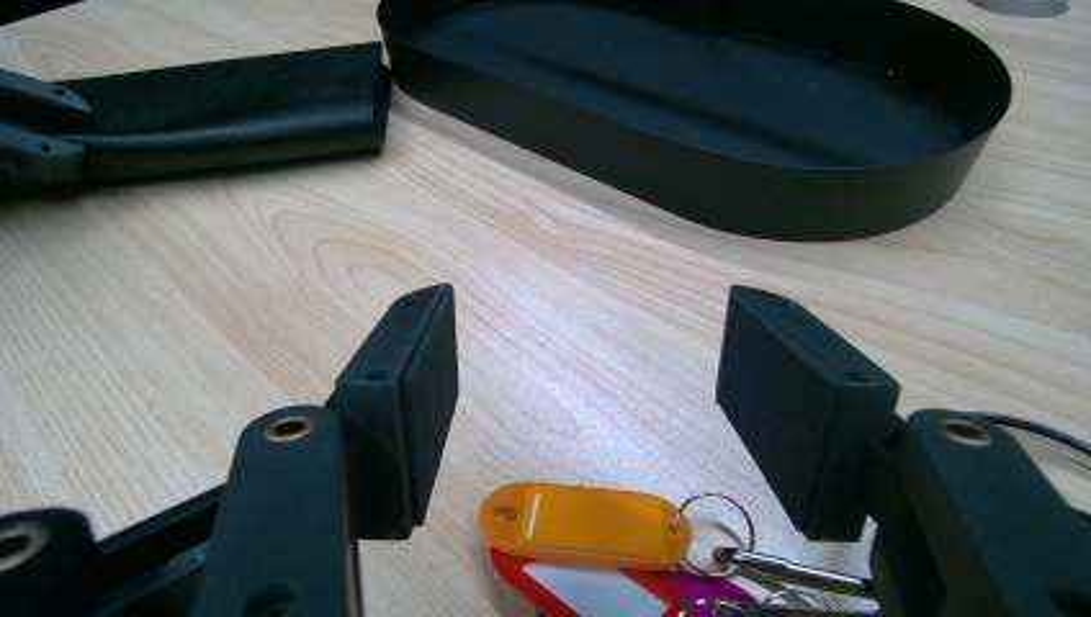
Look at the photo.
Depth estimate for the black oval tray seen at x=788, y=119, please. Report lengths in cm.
24.4 cm.
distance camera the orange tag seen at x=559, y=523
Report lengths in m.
0.125 m.
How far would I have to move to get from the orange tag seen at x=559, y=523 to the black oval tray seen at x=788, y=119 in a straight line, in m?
0.205 m.
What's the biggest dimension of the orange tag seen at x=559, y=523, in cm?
4.8 cm.
